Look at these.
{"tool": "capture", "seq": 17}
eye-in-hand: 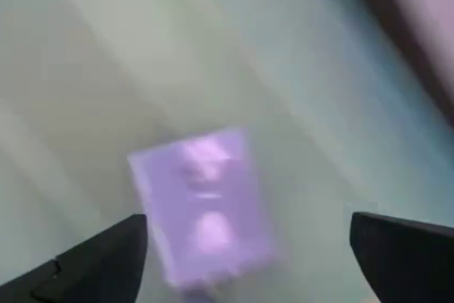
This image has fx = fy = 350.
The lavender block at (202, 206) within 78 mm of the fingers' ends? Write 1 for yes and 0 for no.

1

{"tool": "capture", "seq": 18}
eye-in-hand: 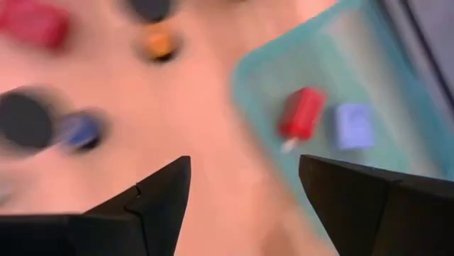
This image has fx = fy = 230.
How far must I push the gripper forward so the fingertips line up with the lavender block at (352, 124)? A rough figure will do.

Approx. 168 mm.

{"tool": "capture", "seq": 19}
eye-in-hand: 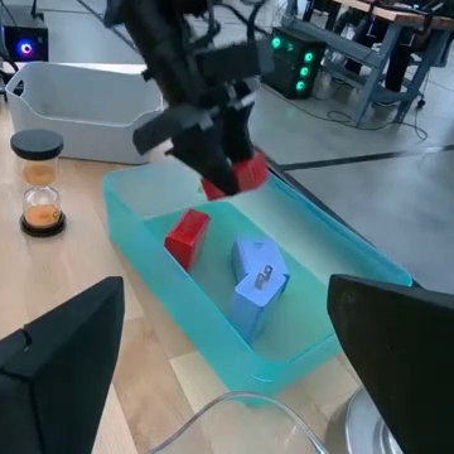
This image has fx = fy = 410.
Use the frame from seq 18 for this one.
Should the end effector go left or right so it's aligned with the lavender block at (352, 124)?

Pretty sure it's right.

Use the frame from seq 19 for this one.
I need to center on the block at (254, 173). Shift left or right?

The answer is right.

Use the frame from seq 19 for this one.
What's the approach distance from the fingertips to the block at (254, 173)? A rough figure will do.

About 307 mm along the axis.

